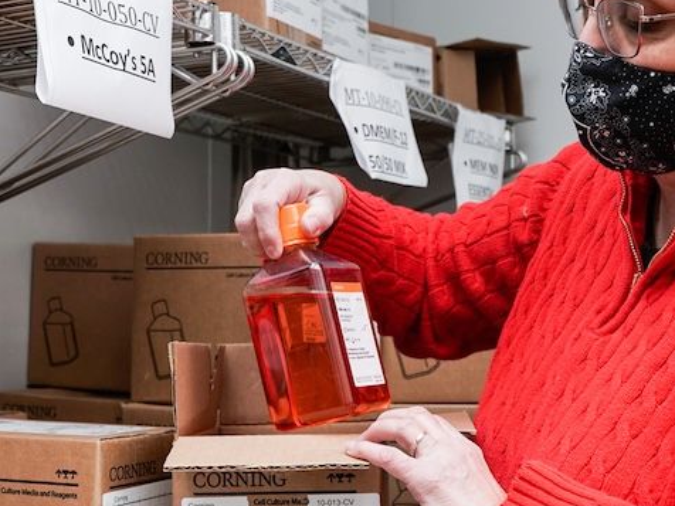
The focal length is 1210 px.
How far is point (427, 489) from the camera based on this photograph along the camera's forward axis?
35.7 inches

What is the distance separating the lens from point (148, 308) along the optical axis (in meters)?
1.54

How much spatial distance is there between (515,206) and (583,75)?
29 centimetres

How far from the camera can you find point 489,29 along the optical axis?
2514 mm

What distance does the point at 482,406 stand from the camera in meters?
1.09

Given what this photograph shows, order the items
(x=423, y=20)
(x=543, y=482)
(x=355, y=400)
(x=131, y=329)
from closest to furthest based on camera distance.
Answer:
(x=543, y=482), (x=355, y=400), (x=131, y=329), (x=423, y=20)

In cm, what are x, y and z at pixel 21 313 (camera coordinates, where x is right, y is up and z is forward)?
(-48, -9, 183)

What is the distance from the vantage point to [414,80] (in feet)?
7.05

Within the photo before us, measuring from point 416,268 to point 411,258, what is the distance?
1 centimetres

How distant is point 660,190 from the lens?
107cm

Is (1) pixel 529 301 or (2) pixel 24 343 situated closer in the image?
(1) pixel 529 301

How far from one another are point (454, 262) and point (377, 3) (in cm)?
145

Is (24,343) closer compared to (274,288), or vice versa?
(274,288)

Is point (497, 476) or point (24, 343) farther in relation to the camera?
point (24, 343)

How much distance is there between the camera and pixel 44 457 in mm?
1104

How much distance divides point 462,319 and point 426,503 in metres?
0.39

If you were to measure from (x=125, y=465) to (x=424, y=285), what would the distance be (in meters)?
0.36

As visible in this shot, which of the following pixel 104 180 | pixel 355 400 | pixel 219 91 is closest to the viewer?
pixel 355 400

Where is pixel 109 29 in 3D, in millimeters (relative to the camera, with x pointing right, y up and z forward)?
(-210, 206, 1100)

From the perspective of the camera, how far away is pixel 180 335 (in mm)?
1522

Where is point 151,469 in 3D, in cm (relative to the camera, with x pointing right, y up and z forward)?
(-18, -21, 116)

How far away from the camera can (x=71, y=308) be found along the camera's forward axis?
172 centimetres

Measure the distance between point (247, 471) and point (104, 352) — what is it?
705 mm
